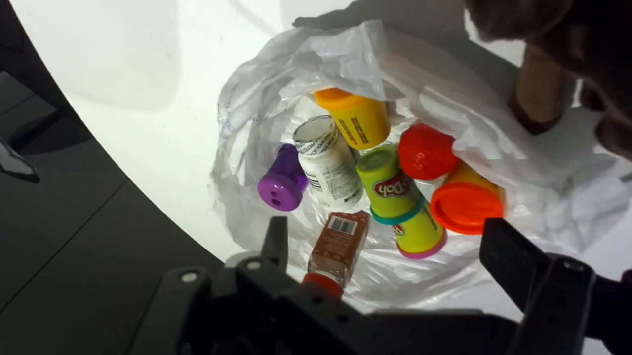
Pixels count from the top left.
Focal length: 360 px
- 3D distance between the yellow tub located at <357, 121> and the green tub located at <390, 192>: 0.075 metres.
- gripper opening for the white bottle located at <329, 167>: 0.044 metres.
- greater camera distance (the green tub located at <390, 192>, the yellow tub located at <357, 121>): The green tub.
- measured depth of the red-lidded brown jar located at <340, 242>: 0.376 metres.
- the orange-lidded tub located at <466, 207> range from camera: 0.267 metres.
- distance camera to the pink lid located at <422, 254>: 0.340 metres.
